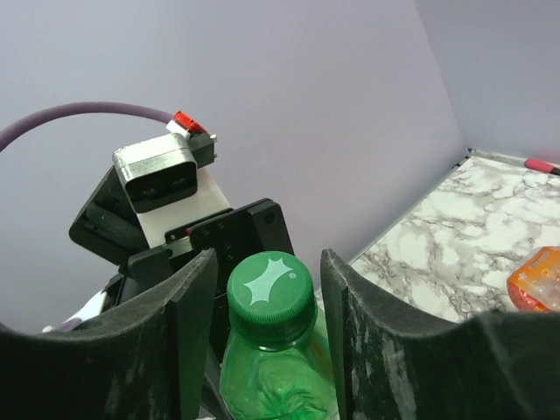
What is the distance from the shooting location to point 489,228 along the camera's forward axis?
2.151 feet

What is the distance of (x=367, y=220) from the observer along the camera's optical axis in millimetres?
826

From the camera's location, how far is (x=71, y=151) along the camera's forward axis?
541mm

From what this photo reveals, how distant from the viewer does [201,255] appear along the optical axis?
0.136 meters

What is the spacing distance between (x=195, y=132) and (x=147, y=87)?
1.365ft

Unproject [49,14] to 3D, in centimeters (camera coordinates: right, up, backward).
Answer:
(-32.6, 27.7, -47.3)

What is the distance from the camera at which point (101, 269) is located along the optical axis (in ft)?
2.050

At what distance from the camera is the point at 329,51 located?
0.650 metres

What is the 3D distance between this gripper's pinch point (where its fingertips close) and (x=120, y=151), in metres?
0.105

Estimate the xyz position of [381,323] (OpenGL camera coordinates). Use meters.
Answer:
(0.020, -0.023, -0.071)

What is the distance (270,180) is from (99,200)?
45.8 cm

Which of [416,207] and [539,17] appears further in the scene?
[416,207]

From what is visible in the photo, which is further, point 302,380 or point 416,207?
point 416,207

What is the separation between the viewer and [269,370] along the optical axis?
5.07 inches

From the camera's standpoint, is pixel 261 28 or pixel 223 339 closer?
pixel 223 339

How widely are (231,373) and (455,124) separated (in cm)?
87.3

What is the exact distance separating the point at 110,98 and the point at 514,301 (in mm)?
698

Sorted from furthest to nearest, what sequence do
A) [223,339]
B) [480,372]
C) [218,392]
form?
[223,339], [218,392], [480,372]

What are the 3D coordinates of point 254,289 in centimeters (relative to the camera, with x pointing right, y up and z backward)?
(-1.1, -2.9, -12.8)

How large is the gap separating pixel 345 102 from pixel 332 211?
0.773 feet

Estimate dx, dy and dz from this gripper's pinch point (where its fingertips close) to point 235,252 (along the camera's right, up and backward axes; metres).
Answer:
(-0.025, -0.007, -0.076)

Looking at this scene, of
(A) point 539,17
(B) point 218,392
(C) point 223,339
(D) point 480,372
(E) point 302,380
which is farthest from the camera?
(A) point 539,17

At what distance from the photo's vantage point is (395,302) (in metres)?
0.088

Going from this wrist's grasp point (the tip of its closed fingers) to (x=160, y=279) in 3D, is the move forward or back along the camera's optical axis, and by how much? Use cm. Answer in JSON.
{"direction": "forward", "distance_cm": 4.7}

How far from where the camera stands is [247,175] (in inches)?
26.45

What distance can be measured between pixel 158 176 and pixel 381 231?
0.739 m

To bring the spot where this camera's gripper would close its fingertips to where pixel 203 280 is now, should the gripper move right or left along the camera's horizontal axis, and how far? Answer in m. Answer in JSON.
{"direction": "left", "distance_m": 0.022}
